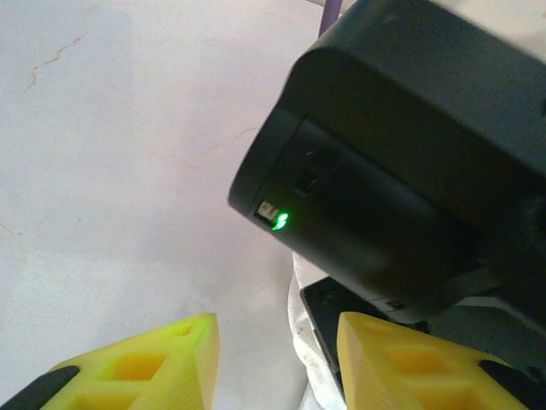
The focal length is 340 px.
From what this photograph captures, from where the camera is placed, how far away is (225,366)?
0.28 meters

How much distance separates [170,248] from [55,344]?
0.11m

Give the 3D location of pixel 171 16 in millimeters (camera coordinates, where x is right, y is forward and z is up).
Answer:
(-131, 426, 240)

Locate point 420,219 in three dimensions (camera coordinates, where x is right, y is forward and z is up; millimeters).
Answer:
(29, 67, -3)

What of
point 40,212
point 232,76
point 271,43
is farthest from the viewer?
point 271,43

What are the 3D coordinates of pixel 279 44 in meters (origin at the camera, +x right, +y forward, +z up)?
(0.008, 0.473, 0.226)

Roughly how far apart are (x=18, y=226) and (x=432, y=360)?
313 millimetres

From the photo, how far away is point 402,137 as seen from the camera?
0.198ft

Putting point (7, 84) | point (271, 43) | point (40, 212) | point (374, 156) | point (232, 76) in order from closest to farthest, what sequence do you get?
point (374, 156), point (40, 212), point (7, 84), point (232, 76), point (271, 43)

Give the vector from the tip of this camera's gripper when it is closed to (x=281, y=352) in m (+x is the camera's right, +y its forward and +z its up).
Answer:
(0.006, 0.202, -0.096)

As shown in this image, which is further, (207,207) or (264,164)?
(207,207)

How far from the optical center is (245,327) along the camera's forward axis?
0.29 metres

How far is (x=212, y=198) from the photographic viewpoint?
1.108 feet

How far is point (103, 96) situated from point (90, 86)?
0.02 meters

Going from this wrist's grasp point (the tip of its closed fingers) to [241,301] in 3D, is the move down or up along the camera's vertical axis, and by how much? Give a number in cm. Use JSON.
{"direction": "down", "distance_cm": 5.3}

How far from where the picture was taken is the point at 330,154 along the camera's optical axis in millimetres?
68

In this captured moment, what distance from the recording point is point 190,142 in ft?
1.17

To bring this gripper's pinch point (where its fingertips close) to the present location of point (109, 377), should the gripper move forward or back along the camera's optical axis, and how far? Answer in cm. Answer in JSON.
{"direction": "back", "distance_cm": 3.1}

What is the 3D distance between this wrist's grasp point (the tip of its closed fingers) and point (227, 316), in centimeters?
21.4

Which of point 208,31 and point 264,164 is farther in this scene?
point 208,31

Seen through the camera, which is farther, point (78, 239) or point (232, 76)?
point (232, 76)

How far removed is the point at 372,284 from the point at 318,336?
0.327 ft

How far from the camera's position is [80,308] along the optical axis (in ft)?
0.85

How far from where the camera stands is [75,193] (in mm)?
295

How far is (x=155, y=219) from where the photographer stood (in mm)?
309

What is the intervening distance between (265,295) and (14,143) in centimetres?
26.4

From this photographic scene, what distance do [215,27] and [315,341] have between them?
1.320 ft
